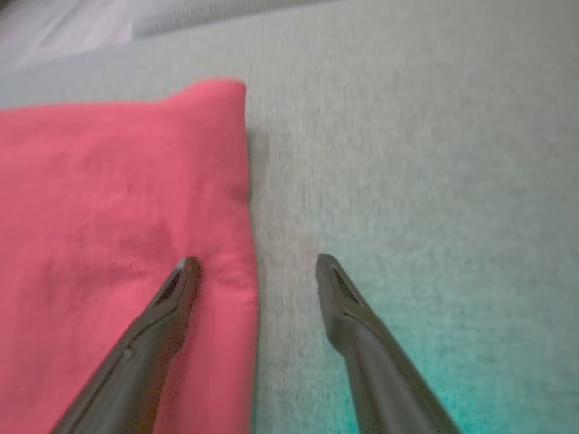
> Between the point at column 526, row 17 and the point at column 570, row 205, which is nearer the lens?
point at column 570, row 205
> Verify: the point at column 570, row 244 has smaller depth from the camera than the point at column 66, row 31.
yes
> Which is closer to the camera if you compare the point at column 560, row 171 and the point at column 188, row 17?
point at column 560, row 171
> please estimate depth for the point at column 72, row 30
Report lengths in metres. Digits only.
1.310
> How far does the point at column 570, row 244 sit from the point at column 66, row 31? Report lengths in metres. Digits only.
1.893
